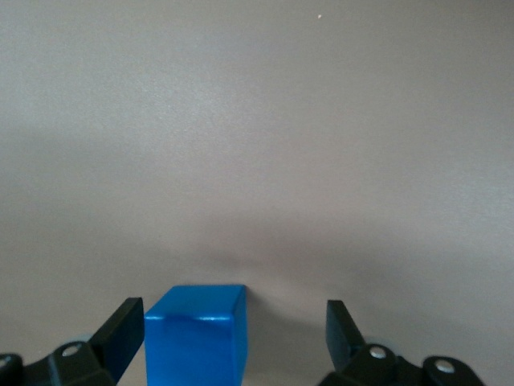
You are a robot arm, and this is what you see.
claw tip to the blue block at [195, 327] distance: 2.4 cm
